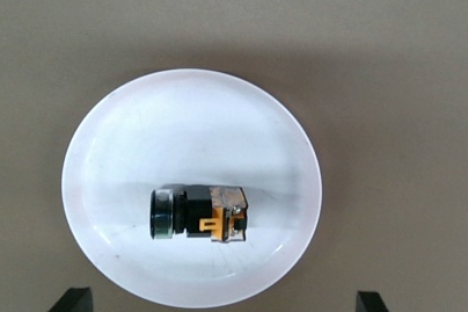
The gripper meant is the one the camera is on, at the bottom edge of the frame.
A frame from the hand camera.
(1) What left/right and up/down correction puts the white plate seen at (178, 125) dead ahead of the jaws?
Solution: Move the gripper 4.5 centimetres left and 5.0 centimetres up.
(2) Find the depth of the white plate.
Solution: It's 32.5 centimetres away.
